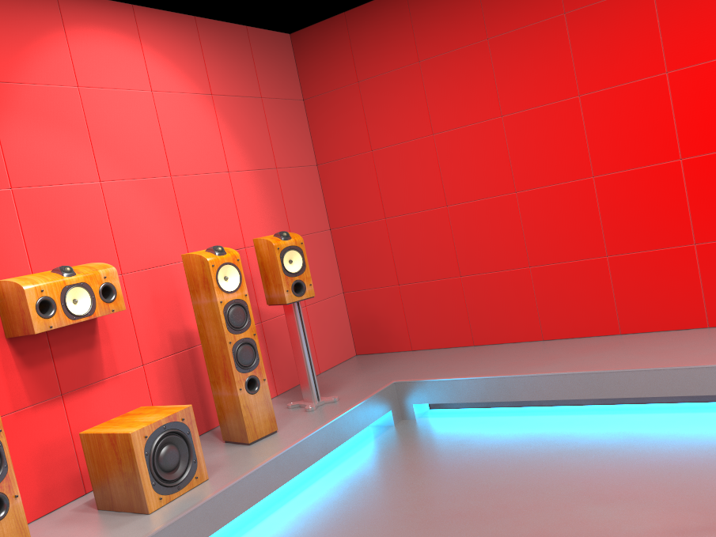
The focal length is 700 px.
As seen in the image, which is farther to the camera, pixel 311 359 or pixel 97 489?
pixel 311 359

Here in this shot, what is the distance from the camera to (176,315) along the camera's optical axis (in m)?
4.00

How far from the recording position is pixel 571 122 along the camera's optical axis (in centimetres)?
433

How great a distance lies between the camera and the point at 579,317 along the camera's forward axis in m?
4.50

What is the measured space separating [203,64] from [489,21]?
6.03ft

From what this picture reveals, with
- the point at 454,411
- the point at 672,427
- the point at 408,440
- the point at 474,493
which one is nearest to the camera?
the point at 474,493

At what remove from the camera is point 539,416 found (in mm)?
3930

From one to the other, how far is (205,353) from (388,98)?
2.30m

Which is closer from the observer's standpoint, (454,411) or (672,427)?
(672,427)

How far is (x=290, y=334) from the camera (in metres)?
4.20

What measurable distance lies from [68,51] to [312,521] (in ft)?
8.69

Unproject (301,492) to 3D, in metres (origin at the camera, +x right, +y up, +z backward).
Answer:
(-0.28, -1.13, -3.52)

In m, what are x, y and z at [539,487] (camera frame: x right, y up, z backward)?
(0.78, -0.95, -3.01)

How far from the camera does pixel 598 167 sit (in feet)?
14.1

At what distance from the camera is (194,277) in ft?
12.1

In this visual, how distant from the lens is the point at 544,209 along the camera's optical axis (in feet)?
14.8

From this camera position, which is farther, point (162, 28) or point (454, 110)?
point (454, 110)

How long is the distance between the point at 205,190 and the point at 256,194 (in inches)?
18.8

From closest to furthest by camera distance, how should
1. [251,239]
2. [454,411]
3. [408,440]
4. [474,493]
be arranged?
[474,493] → [408,440] → [454,411] → [251,239]

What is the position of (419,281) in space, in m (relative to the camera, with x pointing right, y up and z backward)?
(0.45, -0.10, -5.07)

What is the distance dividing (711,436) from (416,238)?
7.89ft

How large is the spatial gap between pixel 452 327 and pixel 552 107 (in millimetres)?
1639

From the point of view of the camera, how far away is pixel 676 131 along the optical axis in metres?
4.04
